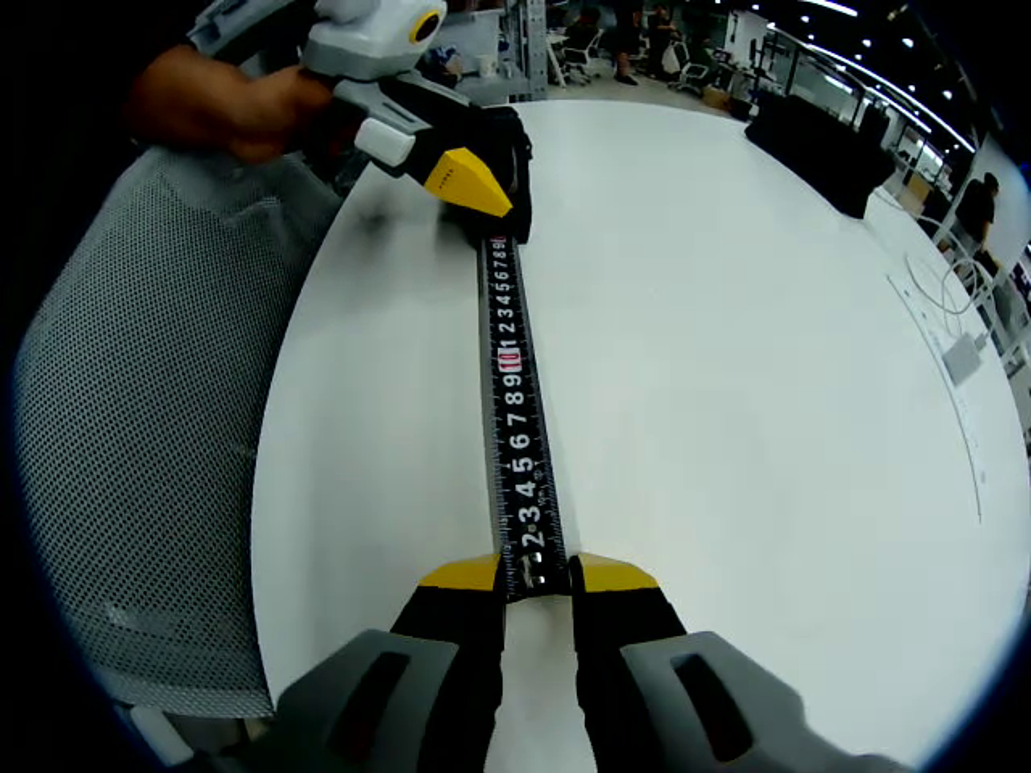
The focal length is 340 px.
Query: Would you mind estimating how wide the black tape measure is?
[A] 3.6 cm
[B] 2.3 cm
Result: B
